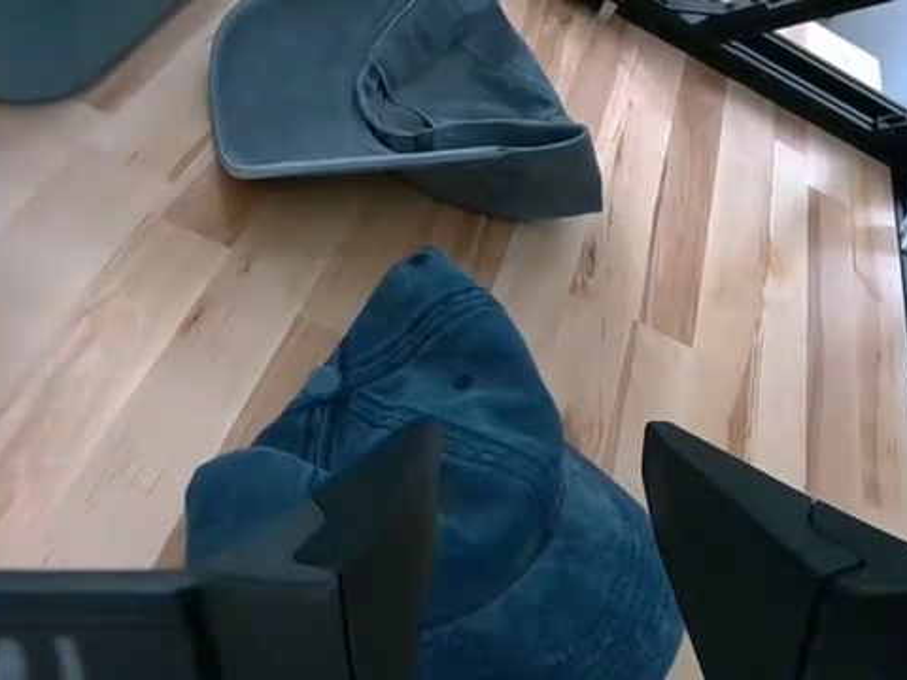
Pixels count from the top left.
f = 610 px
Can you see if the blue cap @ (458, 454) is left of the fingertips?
yes

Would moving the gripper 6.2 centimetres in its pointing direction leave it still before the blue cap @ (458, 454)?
yes

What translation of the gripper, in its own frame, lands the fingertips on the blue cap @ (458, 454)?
left by 2.5 centimetres; down by 6.2 centimetres; forward by 10.7 centimetres

